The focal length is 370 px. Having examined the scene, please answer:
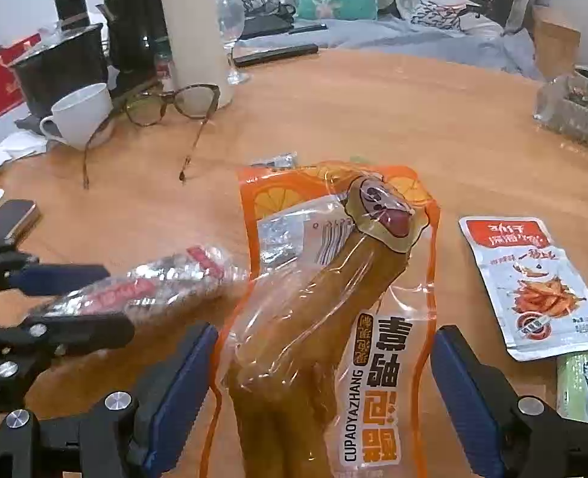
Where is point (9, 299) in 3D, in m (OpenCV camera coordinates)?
(-0.231, 0.049, 0.232)

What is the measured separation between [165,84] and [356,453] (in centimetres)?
50.3

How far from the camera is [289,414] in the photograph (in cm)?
9.7

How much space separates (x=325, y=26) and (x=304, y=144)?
1.181 meters

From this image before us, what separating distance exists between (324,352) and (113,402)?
0.201ft

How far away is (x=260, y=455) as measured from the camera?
0.314ft

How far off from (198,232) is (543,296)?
0.758ft

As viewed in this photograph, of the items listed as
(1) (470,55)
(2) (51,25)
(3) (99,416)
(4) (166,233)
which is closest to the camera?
(3) (99,416)

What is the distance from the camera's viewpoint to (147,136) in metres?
0.406

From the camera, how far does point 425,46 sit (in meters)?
1.018

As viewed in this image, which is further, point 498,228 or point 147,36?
point 147,36

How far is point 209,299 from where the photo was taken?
194 mm

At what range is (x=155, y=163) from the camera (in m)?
0.352

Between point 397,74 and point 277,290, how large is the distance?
18.50 inches

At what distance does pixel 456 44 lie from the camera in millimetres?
1021

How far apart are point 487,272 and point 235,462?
169 millimetres

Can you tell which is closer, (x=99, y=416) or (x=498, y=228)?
(x=99, y=416)

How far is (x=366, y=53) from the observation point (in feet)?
1.905

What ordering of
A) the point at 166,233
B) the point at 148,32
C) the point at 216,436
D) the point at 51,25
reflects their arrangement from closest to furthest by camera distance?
the point at 216,436 < the point at 166,233 < the point at 148,32 < the point at 51,25

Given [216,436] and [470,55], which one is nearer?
[216,436]

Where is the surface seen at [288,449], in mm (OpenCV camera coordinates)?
(-2, 61, 96)

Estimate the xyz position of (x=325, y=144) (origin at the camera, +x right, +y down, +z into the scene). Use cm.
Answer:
(2.9, -8.9, 34.1)

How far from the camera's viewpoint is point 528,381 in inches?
5.94
